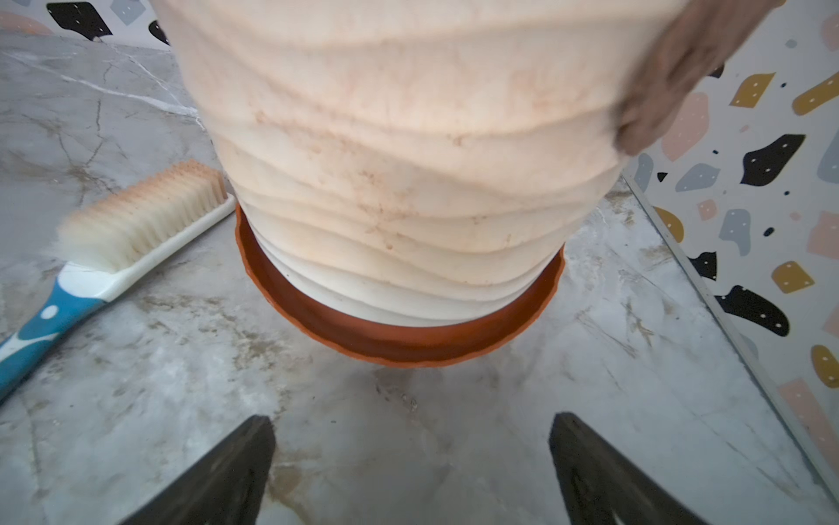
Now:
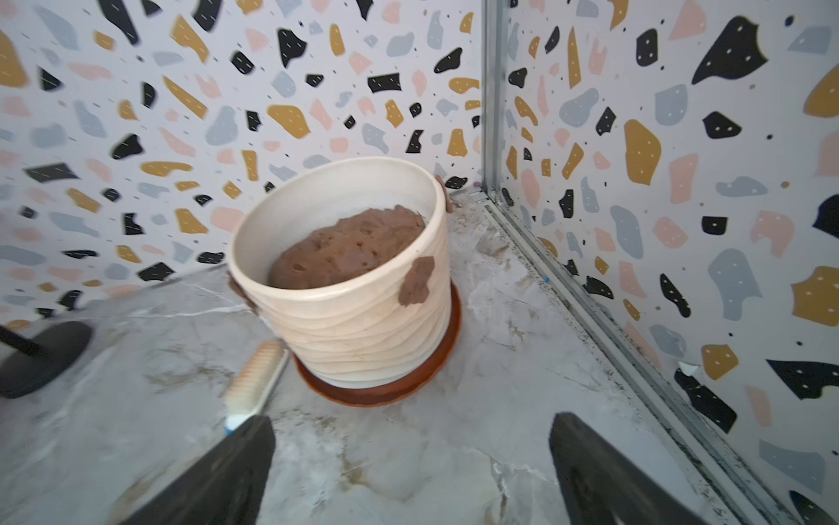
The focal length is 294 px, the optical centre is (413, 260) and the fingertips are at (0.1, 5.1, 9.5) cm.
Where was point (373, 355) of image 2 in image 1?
[419, 249]
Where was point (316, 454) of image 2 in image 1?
[218, 402]
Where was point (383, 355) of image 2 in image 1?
[439, 261]
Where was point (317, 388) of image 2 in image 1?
[260, 280]
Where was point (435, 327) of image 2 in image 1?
[544, 261]
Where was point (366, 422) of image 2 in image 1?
[337, 379]
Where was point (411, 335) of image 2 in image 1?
[526, 244]
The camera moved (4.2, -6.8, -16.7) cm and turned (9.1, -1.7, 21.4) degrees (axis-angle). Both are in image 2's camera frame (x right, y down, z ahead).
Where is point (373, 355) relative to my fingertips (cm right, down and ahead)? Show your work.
Match in image 1: (419, 249)
Lens distortion: small, but non-square pixels can throw off triangulation
Depth ≈ 26.4 cm
Right of the camera ≈ -3.5 cm
Down from the camera ≈ 7.9 cm
From the fingertips = (right, down, depth) − fingertips = (-3.5, 7.9, 26.4) − (0.1, 5.1, 9.5) = (-3.6, 2.8, 16.9) cm
Would the fingertips close on that exact spot? no
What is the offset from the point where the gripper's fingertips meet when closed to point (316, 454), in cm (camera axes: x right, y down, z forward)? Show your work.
Match in image 1: (218, 402)
Lens distortion: small, but non-square pixels can throw off triangulation
Depth ≈ 29.7 cm
Right of the camera ≈ -9.8 cm
Down from the camera ≈ 18.3 cm
From the fingertips = (right, down, depth) − fingertips = (-9.8, 18.3, 29.7) − (0.1, 5.1, 9.5) = (-9.9, 13.2, 20.2) cm
Would the fingertips close on that exact spot? no
